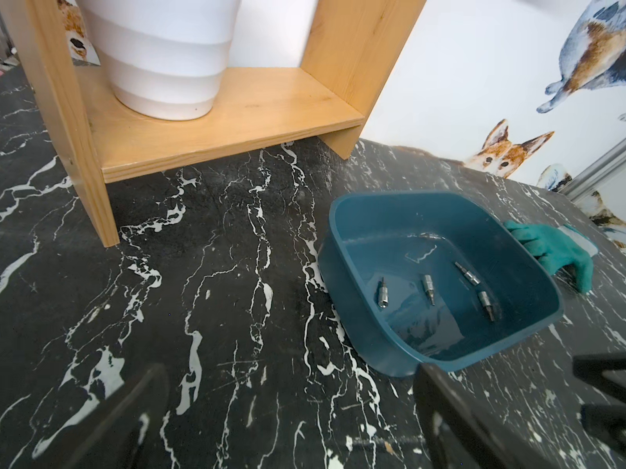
### What is the distance between the camera and the surface at x=435, y=47?
45.2 cm or so.

### How far apart are the surface at x=454, y=437 and the surface at x=201, y=73 in real space, point to point?
I get 25.7 cm.

### what depth is the surface at x=51, y=33 at
Roughly 11.1 cm from the viewpoint.

### How far is the surface at x=574, y=395 from me, looking through this camera?
Close to 30.3 cm.

### which one closer to camera, the surface at x=454, y=437 or the surface at x=130, y=377?
The surface at x=454, y=437, I think.

### the depth at the surface at x=259, y=199?
I'd estimate 31.6 cm.

